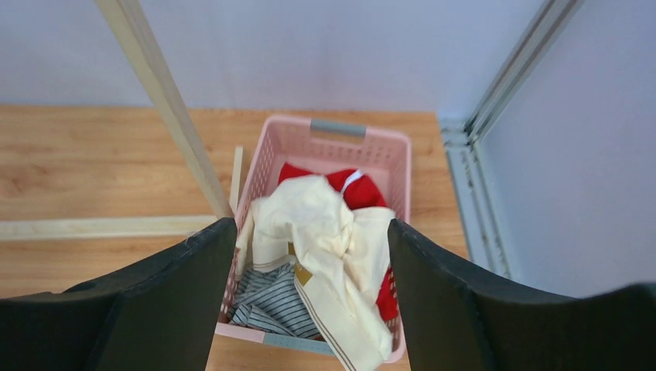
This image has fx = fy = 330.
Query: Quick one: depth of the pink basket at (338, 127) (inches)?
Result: 18.7
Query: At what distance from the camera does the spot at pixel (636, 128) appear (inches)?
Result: 13.0
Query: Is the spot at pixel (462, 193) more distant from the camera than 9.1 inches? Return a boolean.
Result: True
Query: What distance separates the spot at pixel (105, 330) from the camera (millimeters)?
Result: 62
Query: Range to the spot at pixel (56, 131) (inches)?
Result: 21.6
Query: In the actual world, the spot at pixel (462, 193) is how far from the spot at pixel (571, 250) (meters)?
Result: 0.172
